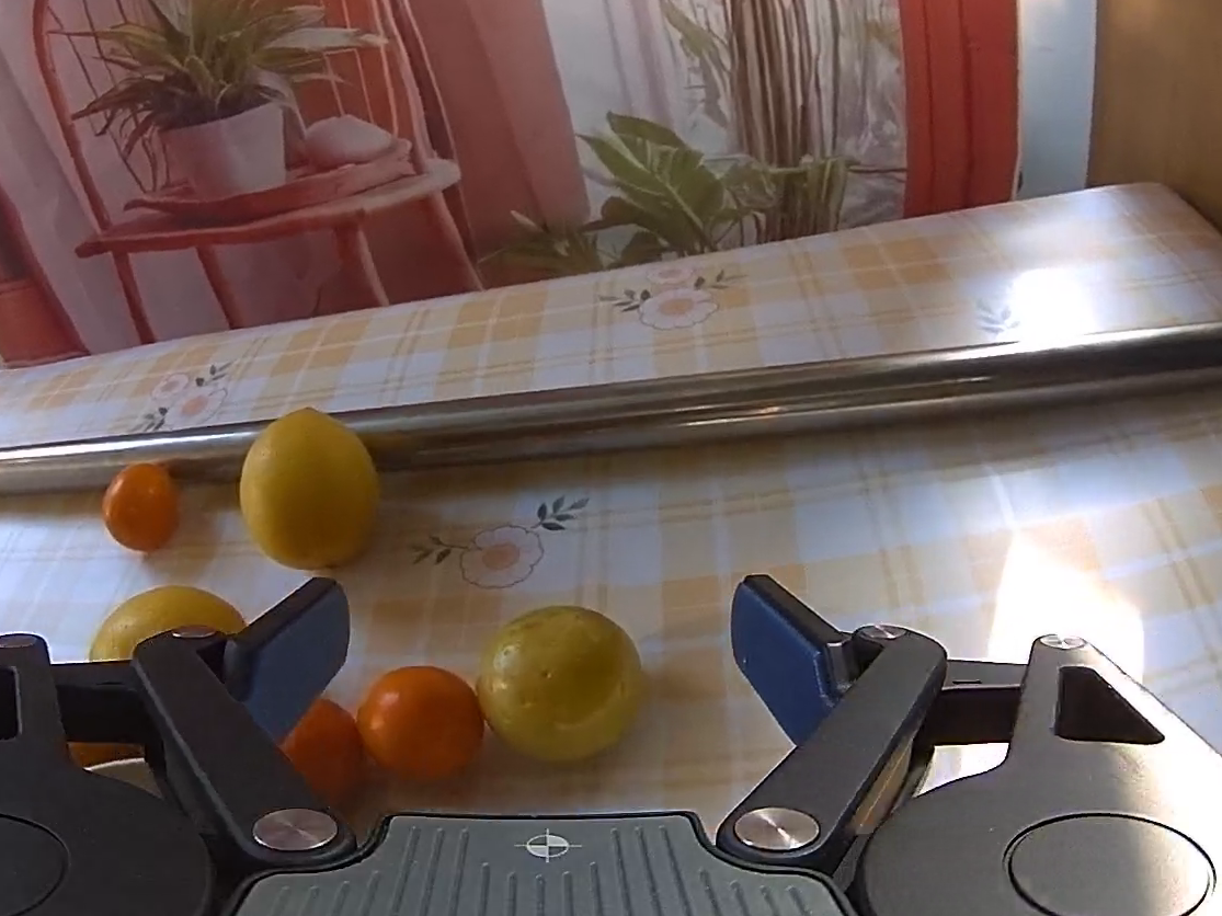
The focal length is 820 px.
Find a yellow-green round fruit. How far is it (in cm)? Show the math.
Location: (560, 677)
Edge pixels: (481, 667), (639, 699)
Size in the image = sqrt((639 - 481)^2 + (699 - 667)^2) = 161 px
True size ≈ 4.5 cm
Distance = focal length * true size / size in the image = 820 * 4.5 / 161 = 22.9 cm
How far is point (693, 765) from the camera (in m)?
0.217
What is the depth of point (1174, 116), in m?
0.371
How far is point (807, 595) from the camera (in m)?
0.252
